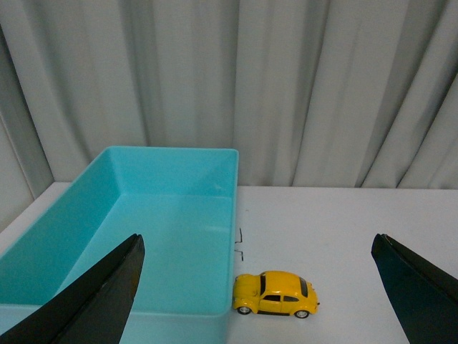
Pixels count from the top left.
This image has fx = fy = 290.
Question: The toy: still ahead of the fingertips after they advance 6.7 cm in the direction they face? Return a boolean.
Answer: True

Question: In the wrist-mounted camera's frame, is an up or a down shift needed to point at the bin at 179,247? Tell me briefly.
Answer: Down, in the image.

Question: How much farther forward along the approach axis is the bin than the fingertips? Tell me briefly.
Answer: About 25.1 cm along the axis.

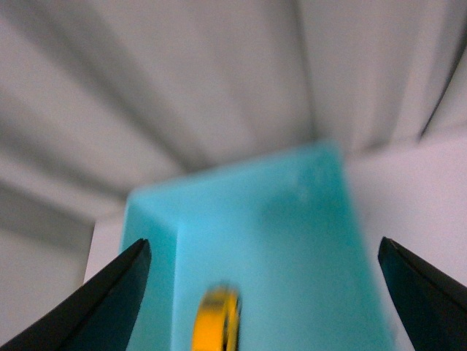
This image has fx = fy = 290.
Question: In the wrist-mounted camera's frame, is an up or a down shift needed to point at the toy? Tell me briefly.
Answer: Down, in the image.

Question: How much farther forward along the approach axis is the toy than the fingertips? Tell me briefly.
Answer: About 9.9 cm along the axis.

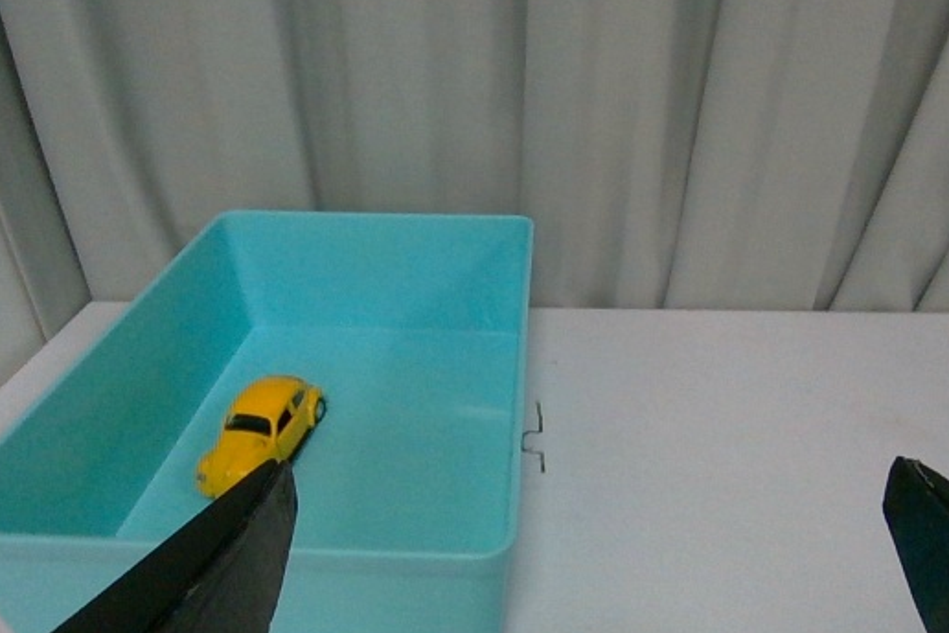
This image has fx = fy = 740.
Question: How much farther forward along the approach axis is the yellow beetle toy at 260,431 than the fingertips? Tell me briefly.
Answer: About 25.0 cm along the axis.

